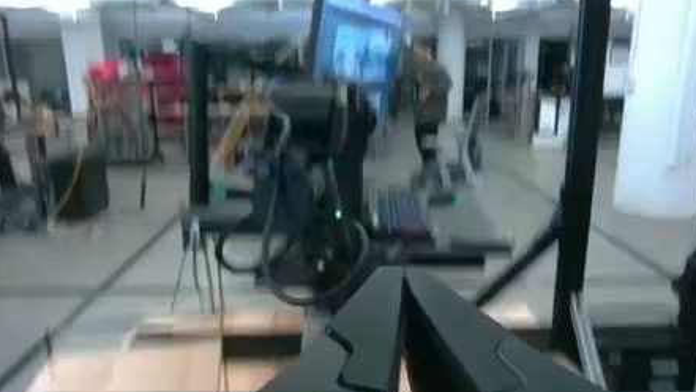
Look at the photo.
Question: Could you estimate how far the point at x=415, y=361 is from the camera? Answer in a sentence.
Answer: The distance from the camera to the point at x=415, y=361 is 9 cm.

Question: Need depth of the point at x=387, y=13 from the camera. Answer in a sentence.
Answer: From the viewpoint of this photo, the point at x=387, y=13 is 139 cm away.

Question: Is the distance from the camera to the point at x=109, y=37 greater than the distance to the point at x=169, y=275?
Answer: yes

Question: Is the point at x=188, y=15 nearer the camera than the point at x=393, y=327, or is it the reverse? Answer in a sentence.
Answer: The point at x=188, y=15 and the point at x=393, y=327 differ in depth, and the closer of them is the point at x=393, y=327.

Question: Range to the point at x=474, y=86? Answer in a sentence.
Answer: The camera's distance to the point at x=474, y=86 comes out to 508 cm.

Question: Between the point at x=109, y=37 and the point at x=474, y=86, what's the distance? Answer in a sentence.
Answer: The point at x=109, y=37 and the point at x=474, y=86 sit about 352 cm from each other.

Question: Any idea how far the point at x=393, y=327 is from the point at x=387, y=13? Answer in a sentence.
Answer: Measured in 3D, the distance from the point at x=393, y=327 to the point at x=387, y=13 is 141 cm.

